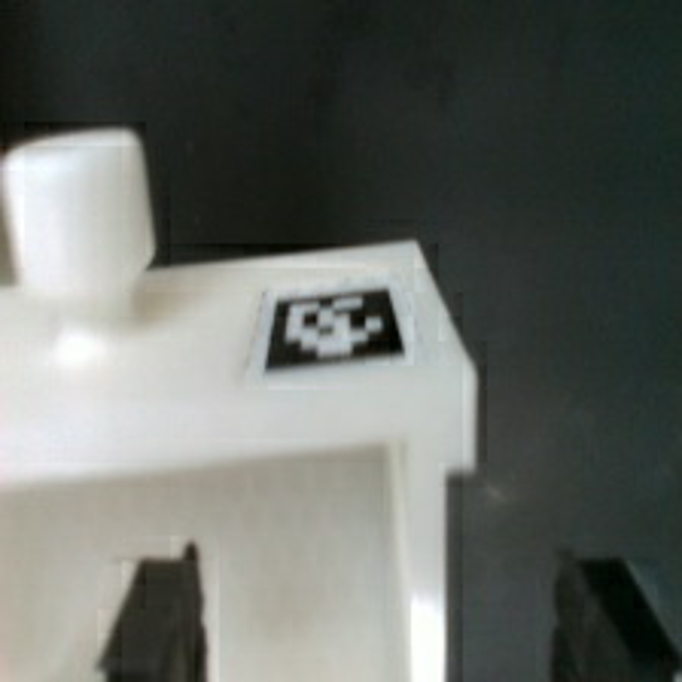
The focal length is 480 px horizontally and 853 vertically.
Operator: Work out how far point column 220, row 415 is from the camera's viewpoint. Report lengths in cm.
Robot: 6.3 centimeters
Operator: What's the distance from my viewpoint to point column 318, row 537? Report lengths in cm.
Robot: 11.5 centimeters
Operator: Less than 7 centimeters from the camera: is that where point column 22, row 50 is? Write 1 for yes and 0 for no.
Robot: 0
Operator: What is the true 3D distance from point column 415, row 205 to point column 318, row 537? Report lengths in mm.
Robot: 68 millimeters
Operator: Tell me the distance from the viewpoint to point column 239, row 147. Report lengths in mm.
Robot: 145 millimeters
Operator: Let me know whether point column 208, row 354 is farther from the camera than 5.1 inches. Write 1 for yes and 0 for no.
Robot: 0
